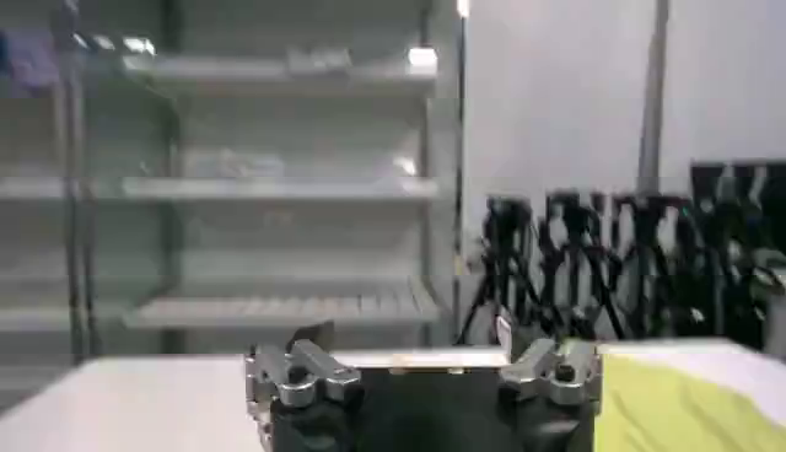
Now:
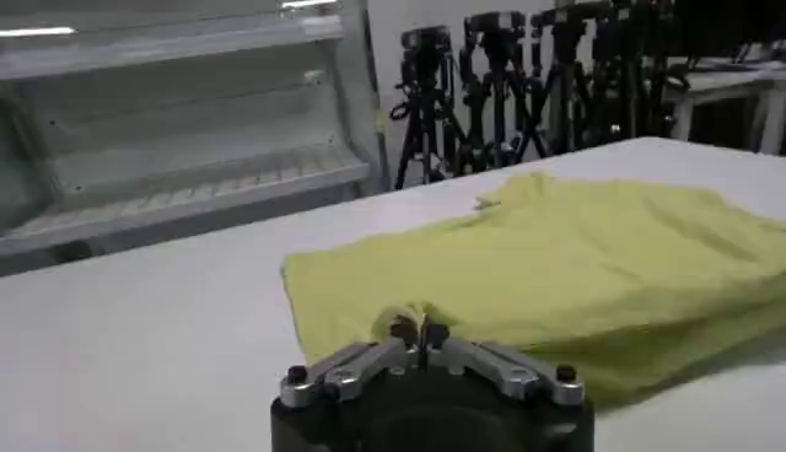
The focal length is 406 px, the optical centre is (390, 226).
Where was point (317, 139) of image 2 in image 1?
[398, 275]
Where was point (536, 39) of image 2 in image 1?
[615, 216]
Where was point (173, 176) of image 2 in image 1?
[270, 285]
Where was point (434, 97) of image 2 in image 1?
[510, 255]
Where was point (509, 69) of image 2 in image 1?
[586, 240]
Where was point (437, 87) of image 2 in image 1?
[515, 247]
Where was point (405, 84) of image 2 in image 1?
[486, 239]
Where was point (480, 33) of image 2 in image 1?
[560, 206]
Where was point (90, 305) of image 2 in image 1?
[200, 402]
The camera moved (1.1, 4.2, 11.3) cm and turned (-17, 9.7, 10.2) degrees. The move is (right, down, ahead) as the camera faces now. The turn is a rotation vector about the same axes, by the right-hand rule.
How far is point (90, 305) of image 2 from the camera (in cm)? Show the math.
Same point in image 1: (200, 402)
Lens distortion: small
Corrected for the turn = (200, 402) rotated by (17, -9.7, -10.2) degrees = (156, 317)
Disparity in x = 156 - 90 = 66 px
Pixels from centre = 156 - 390 = -234 px
Depth = (focal length * move right - pixels from centre * move ahead) / disparity = (406 * 1.1 - (-234) * 11.3) / 66 = (446.6 - (-2644.2)) / 66 = 3090.8 / 66 = 46.8 cm
